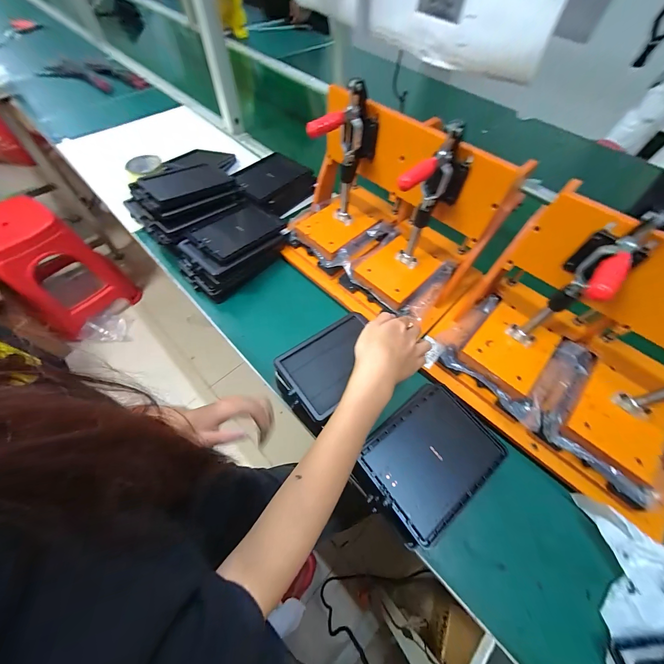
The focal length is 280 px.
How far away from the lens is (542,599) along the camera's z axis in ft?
1.116

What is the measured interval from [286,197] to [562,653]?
0.830 m

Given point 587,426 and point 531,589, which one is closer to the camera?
point 531,589

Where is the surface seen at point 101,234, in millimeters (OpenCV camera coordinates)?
(-1275, -537, 1565)

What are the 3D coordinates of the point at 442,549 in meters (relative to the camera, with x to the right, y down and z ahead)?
(0.141, 0.278, 0.362)

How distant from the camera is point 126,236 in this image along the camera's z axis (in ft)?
5.283

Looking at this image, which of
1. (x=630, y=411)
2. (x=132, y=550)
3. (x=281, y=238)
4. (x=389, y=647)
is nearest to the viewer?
(x=132, y=550)

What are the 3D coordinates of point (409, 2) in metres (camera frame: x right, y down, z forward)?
(0.107, -0.455, 0.391)

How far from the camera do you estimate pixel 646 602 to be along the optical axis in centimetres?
32.6

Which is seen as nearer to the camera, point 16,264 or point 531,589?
point 531,589

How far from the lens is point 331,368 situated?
0.419 m

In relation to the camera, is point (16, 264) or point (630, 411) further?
point (16, 264)

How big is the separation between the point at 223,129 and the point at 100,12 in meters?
1.805

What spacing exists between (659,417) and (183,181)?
90.3cm

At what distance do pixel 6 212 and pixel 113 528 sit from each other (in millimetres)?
1414

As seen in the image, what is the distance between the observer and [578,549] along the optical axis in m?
0.366

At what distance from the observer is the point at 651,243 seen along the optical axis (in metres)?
0.298

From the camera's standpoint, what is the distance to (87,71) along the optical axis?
1022 millimetres

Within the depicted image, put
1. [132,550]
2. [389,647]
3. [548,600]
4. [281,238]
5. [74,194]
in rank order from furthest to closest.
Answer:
1. [74,194]
2. [389,647]
3. [281,238]
4. [548,600]
5. [132,550]

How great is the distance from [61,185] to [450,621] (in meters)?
2.407

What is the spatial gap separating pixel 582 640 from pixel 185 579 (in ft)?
1.446

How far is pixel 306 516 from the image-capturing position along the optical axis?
0.861 feet

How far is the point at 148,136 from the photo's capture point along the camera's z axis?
2.966 ft
